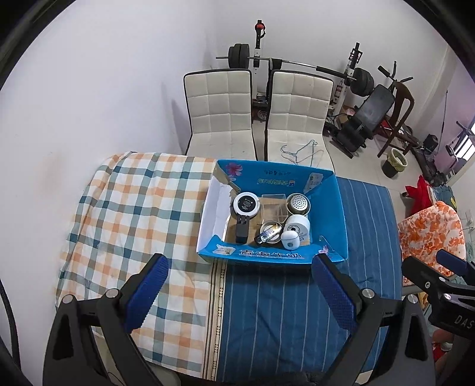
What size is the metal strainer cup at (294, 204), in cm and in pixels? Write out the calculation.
Real size: about 6.3 cm
Edge pixels: (286, 204), (310, 204)
Size in the image = 310 - 286 = 24 px
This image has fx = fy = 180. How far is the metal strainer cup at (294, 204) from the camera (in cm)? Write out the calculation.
Depth = focal length * real size / size in the image = 180 * 6.3 / 24 = 47.2 cm
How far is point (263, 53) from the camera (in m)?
1.45
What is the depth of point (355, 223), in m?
0.49
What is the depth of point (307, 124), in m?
1.07
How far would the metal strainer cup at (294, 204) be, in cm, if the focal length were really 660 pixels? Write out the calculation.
Depth = focal length * real size / size in the image = 660 * 6.3 / 24 = 173.2 cm
